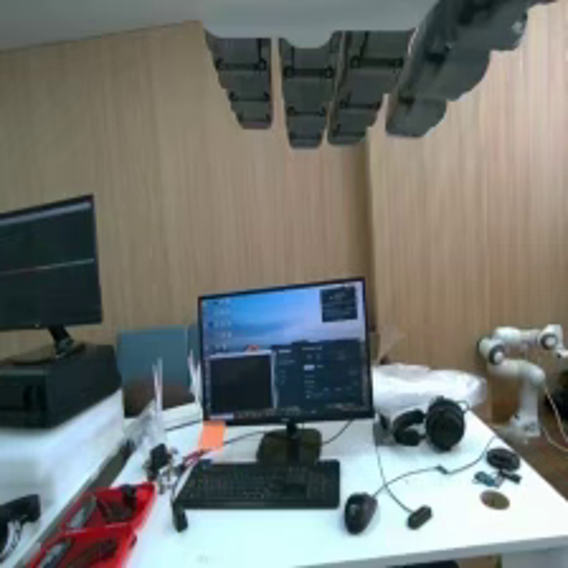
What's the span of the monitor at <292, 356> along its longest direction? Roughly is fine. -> close to 534 mm
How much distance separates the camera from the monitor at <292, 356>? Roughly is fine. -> I'd estimate 1089 mm.
